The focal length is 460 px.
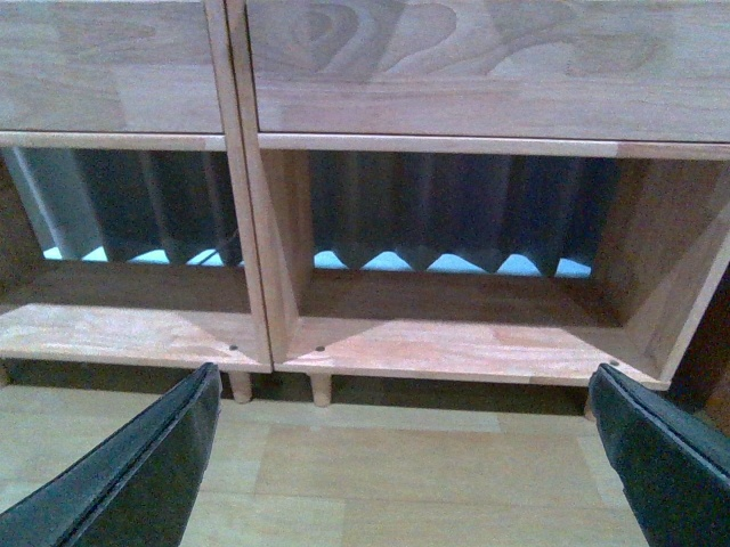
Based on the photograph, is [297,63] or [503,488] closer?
[297,63]

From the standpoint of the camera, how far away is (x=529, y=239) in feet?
2.969

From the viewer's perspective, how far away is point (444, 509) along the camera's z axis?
64.4cm

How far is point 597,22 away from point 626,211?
0.435 meters

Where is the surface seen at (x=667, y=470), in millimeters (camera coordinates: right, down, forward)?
(53, 33, 78)

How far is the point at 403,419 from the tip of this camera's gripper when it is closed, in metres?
0.704

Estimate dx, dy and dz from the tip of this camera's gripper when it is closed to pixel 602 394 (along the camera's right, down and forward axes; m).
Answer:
(0.043, 0.002, -0.004)

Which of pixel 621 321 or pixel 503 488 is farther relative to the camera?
pixel 621 321

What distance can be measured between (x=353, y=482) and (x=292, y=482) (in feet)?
0.298

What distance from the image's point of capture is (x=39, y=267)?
93.3 cm

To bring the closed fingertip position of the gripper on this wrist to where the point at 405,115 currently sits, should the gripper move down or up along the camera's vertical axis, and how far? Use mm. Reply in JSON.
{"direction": "up", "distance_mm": 199}

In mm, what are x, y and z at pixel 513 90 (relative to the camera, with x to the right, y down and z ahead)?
(155, -195, 468)

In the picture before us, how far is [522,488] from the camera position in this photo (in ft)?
2.204

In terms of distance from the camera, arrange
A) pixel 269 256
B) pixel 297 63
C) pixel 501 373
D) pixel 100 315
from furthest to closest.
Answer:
pixel 100 315 > pixel 501 373 > pixel 269 256 > pixel 297 63

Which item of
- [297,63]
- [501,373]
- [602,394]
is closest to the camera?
[602,394]

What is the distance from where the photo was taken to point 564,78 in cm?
46.0

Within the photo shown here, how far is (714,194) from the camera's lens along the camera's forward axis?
55.9 centimetres

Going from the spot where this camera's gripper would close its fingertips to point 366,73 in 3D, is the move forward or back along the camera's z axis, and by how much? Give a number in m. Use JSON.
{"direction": "forward", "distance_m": 0.370}

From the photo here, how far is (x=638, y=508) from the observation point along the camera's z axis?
0.086m

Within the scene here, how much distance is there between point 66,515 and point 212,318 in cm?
79.3

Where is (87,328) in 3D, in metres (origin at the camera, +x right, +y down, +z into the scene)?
(-0.492, 0.089, 0.798)

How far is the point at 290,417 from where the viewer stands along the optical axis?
773 millimetres

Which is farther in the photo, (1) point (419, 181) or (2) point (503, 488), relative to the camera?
(1) point (419, 181)

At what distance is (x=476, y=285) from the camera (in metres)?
0.913

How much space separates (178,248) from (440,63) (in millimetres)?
686

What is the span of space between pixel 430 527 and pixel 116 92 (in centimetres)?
67.4

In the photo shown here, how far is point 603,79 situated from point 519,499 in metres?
0.563
